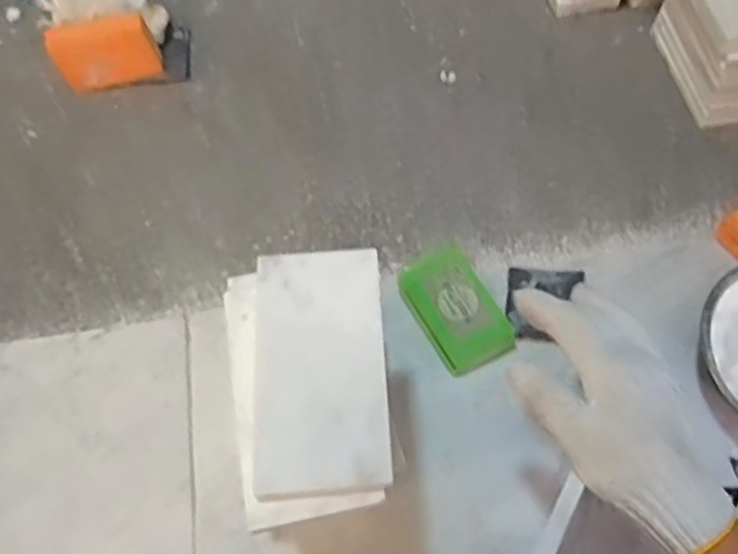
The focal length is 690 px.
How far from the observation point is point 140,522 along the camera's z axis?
1.705ft

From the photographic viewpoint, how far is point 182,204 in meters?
0.680

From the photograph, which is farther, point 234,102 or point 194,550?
point 234,102

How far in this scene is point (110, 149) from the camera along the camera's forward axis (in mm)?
723

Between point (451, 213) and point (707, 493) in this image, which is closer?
point (707, 493)

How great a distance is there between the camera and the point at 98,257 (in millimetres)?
654

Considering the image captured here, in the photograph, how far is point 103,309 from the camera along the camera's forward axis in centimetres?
62.6

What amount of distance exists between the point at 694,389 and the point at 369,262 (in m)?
0.308

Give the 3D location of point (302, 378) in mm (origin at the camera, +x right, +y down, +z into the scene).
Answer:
(-37, 59, 401)

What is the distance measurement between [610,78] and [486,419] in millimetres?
418

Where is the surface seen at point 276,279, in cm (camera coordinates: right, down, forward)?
(-5.6, 0.3, 43.7)

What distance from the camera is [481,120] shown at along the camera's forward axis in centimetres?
70.7

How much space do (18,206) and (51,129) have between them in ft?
0.308

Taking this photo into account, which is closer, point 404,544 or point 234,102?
point 404,544

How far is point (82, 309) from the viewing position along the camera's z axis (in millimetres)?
626

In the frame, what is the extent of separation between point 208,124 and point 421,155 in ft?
0.723

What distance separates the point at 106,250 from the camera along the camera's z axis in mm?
657

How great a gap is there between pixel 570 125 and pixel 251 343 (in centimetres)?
44.5

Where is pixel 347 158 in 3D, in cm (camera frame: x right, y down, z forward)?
(-1.9, -11.5, 69.5)

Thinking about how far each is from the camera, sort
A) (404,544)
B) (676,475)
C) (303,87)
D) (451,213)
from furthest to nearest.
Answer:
1. (303,87)
2. (451,213)
3. (404,544)
4. (676,475)

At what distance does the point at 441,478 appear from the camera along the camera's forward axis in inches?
20.20

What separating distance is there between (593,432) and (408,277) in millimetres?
248

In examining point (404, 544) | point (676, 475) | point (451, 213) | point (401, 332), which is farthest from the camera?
point (451, 213)
